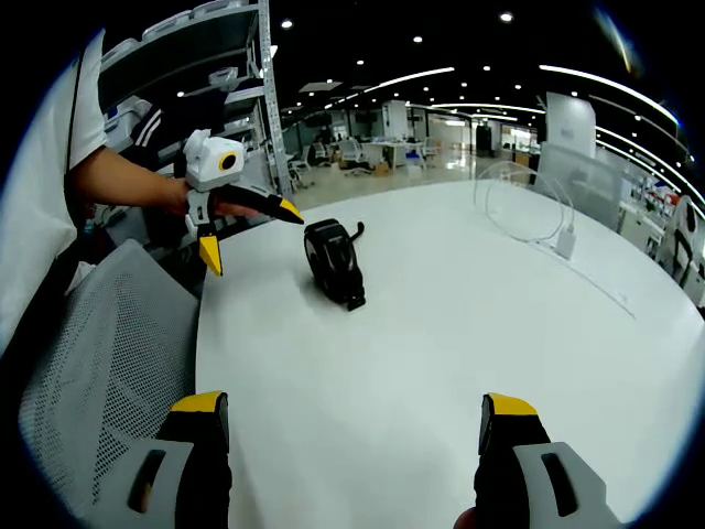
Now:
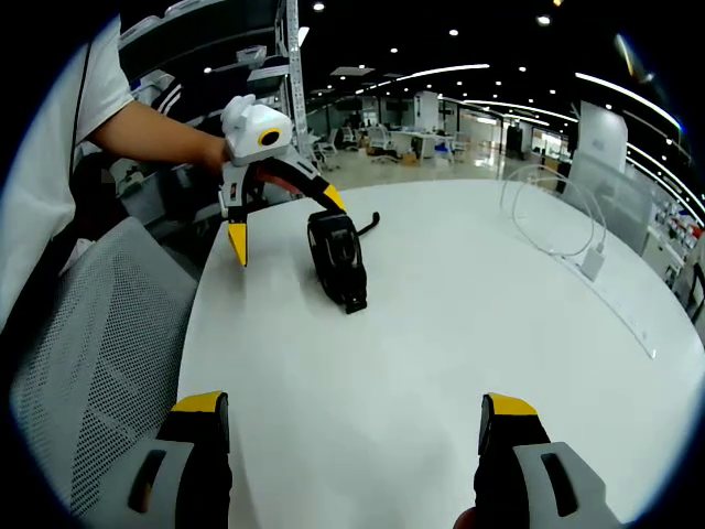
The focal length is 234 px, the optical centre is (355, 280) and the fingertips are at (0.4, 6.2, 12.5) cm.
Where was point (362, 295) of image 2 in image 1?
[360, 293]
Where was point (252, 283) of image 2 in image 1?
[253, 293]
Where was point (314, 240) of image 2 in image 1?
[312, 248]
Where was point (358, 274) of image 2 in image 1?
[354, 276]
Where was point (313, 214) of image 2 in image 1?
[309, 225]
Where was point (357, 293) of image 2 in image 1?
[355, 292]
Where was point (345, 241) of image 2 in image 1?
[342, 246]
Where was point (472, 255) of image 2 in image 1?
[452, 250]
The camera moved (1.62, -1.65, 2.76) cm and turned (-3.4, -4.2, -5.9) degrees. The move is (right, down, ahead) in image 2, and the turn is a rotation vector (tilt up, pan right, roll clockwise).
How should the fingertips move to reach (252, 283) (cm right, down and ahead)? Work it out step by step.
Match in image 1: (253, 293)
Lens distortion: small
Without the rotation = (253, 293) rotated by (3.4, 4.2, 5.9) degrees = (273, 270)
Parallax in x = 273 - 252 = 21 px
Pixels from centre = 273 - 355 = -82 px
Depth = (focal length * move right - pixels from centre * move ahead) / parallax = (234 * 1.62 - (-82) * 2.76) / 21 = (379.08 - (-226.32)) / 21 = 605.4 / 21 = 28.8 cm
Right of the camera ~ -13.6 cm
Down from the camera ~ 0.4 cm
From the fingertips = (right, down, depth) - fingertips = (-13.6, 0.4, 28.8) - (0.4, 6.2, 12.5) = (-14.0, -5.8, 16.3) cm
Between the fingers? no
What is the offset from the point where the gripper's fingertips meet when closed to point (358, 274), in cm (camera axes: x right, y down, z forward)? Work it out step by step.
Match in image 1: (354, 276)
Lens distortion: too large to triangulate
Depth by eye ~ 23.9 cm
Right of the camera = (x - centre x) * depth / focal length = (358 - 355) * 23.9 / 234 = 0.3 cm
Down from the camera = (y - centre y) * depth / focal length = (274 - 280) * 23.9 / 234 = -0.6 cm
From the fingertips = (right, down, depth) - fingertips = (0.3, -0.6, 23.9) - (0.4, 6.2, 12.5) = (-0.1, -6.8, 11.4) cm
Between the fingers? no
